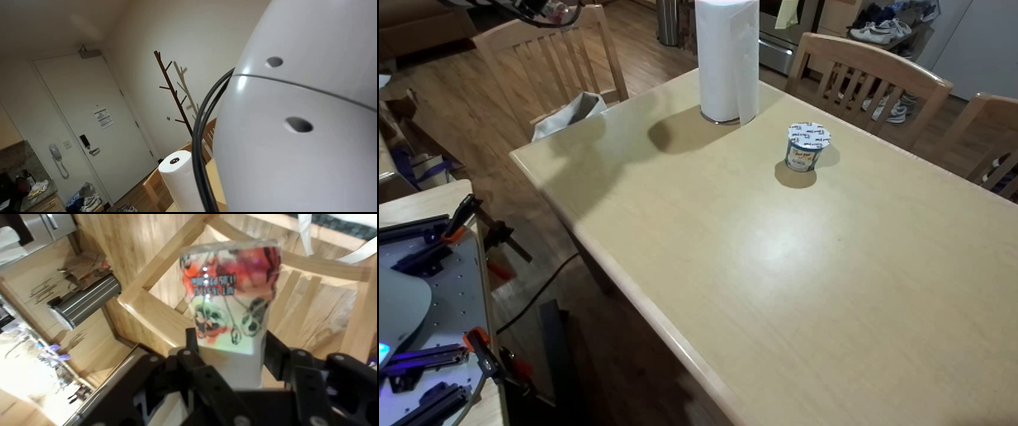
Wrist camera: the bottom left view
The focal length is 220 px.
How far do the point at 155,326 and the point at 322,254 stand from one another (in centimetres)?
50.6

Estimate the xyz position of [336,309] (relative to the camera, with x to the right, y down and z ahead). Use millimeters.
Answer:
(698, -55, 1030)

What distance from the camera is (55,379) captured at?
285.7 cm

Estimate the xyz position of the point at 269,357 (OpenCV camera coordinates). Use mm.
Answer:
(54, 25, 146)

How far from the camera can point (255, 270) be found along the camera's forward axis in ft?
0.357

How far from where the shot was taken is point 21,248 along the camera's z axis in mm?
1494

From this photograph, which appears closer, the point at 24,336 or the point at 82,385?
the point at 24,336

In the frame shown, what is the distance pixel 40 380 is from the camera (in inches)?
104.46

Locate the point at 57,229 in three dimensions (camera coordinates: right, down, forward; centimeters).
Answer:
(-103.7, -71.2, 169.6)

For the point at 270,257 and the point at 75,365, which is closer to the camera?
the point at 270,257

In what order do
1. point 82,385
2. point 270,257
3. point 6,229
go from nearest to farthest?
point 270,257 < point 6,229 < point 82,385

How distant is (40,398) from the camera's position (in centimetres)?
279.1

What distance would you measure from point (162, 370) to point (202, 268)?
58 millimetres

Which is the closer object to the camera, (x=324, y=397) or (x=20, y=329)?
(x=324, y=397)

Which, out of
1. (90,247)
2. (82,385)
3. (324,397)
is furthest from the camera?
(82,385)

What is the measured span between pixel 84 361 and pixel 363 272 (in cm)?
324.7

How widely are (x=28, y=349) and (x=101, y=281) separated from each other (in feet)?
3.866

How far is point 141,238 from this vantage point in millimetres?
1581

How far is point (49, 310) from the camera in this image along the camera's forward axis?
1.962 metres

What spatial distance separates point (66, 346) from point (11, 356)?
52.1 cm

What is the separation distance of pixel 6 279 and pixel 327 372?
2.087 meters

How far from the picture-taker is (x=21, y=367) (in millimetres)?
2355

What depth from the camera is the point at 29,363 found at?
7.916 ft
